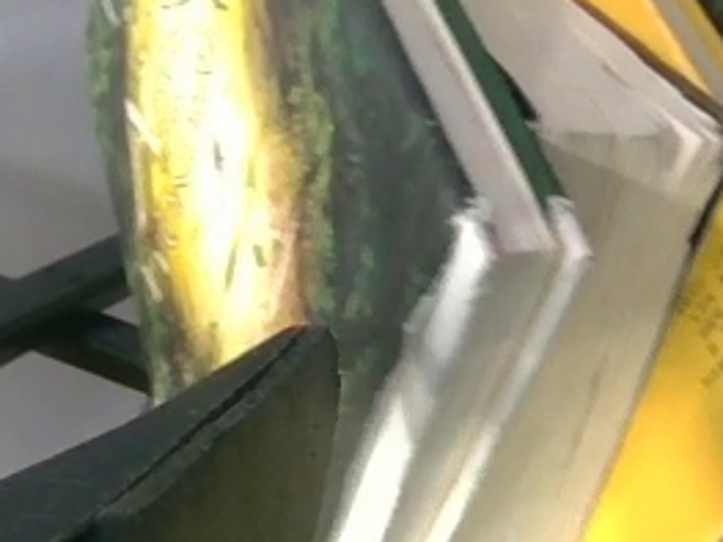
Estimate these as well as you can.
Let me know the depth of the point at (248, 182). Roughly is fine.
The camera is 0.23 metres from the point at (248, 182).
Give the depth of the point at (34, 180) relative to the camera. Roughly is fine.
I'd estimate 0.62 metres.
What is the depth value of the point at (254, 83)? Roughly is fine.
Roughly 0.22 metres.
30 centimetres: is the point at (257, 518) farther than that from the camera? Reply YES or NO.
NO
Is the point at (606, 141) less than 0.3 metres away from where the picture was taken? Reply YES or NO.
YES
